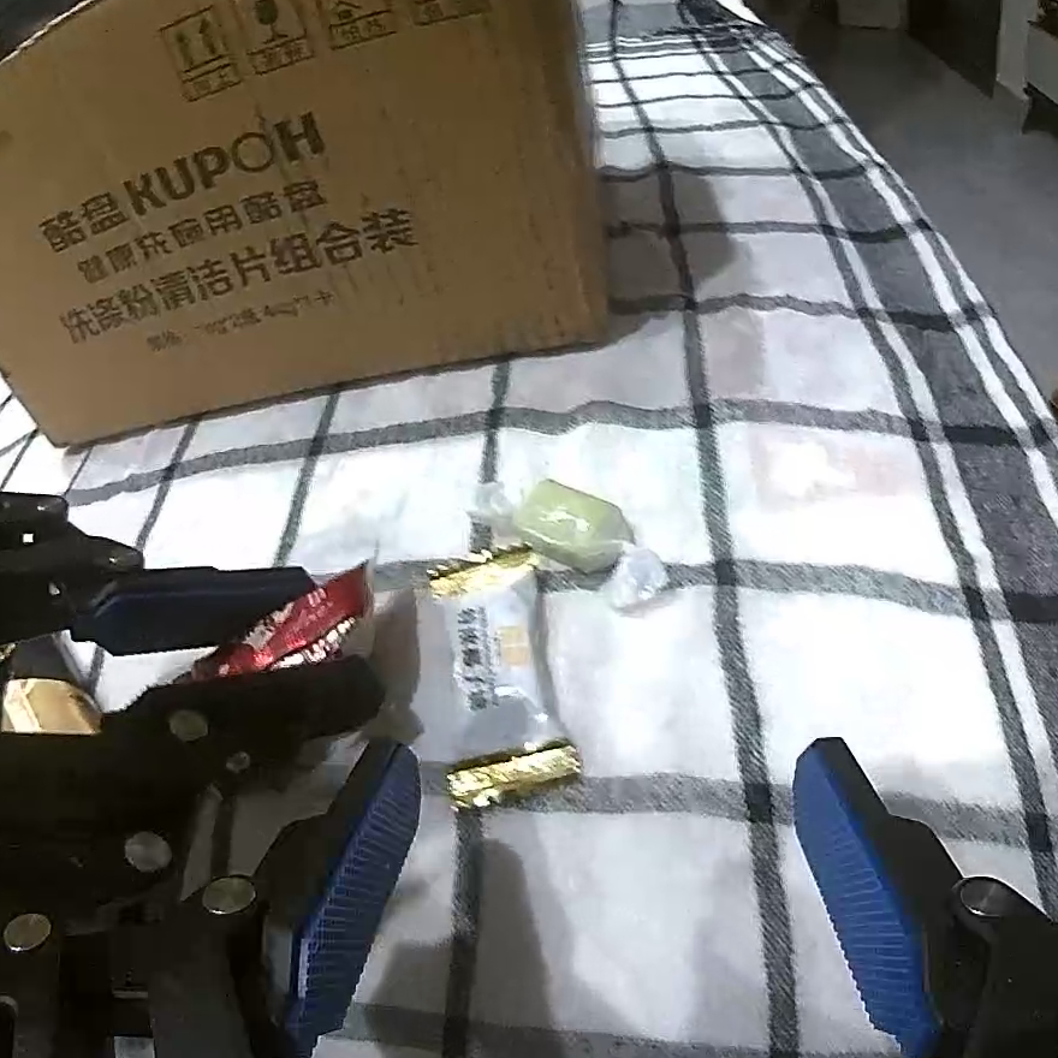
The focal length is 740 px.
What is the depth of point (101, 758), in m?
0.091
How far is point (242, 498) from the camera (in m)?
0.212
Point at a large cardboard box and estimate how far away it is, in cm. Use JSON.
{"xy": [304, 153], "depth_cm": 16.1}
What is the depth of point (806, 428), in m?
0.193
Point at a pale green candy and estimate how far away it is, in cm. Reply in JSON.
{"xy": [578, 528], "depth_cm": 17.3}
